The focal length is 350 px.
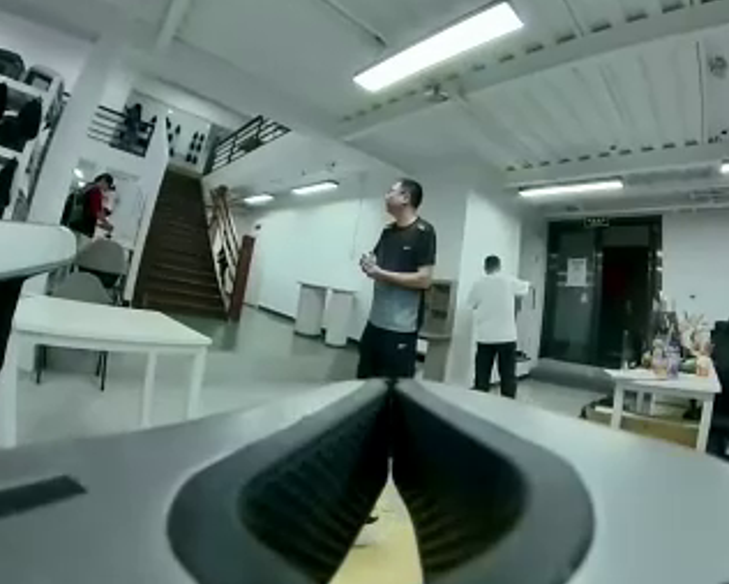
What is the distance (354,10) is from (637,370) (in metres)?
3.072

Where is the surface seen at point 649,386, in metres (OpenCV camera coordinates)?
(1.516, 0.594, 1.589)

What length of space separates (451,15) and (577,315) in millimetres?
4741

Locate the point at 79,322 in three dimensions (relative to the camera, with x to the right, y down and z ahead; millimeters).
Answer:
(-1079, 163, 1167)

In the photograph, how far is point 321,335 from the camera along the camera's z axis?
211.05 inches

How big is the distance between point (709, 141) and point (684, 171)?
0.733 meters

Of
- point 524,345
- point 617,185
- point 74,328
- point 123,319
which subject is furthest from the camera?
point 524,345

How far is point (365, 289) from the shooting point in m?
4.817

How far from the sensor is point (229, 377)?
3.385 metres

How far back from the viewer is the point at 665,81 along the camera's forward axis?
72.08 inches

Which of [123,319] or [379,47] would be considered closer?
[123,319]

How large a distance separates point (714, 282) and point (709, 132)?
210.6 centimetres

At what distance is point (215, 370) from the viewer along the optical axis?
3.442 meters

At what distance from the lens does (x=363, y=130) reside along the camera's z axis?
3.337m

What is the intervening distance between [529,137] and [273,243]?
4458 mm

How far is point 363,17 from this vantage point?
189.2 cm

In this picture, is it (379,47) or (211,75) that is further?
(211,75)

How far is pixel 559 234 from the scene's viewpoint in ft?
16.682

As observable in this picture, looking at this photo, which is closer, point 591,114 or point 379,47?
point 379,47

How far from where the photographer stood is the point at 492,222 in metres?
4.121

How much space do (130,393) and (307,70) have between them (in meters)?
3.066

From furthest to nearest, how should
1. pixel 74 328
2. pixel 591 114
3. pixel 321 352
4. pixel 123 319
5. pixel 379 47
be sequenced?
pixel 321 352 → pixel 591 114 → pixel 379 47 → pixel 123 319 → pixel 74 328

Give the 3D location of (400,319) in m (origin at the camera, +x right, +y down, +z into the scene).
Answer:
(0.210, 0.167, 2.089)
